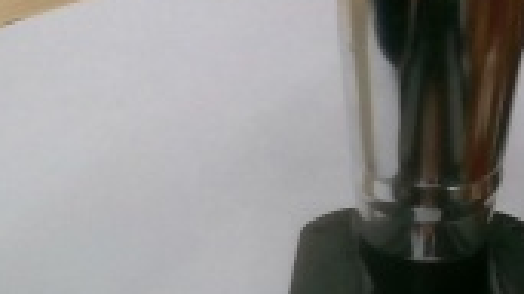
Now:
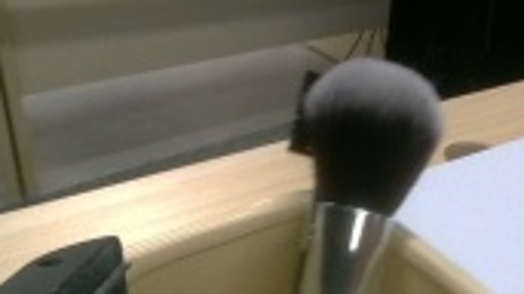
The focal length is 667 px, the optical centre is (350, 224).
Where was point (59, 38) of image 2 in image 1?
out of view
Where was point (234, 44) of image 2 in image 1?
out of view
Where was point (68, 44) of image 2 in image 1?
out of view
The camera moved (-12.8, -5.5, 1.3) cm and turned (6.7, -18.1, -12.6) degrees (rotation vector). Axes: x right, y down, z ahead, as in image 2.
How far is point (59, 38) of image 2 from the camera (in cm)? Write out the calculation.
Same point in image 1: out of view, so can't triangulate
Depth ≈ 134.2 cm
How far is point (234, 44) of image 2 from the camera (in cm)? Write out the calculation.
Same point in image 1: out of view, so can't triangulate
Depth ≈ 164.7 cm
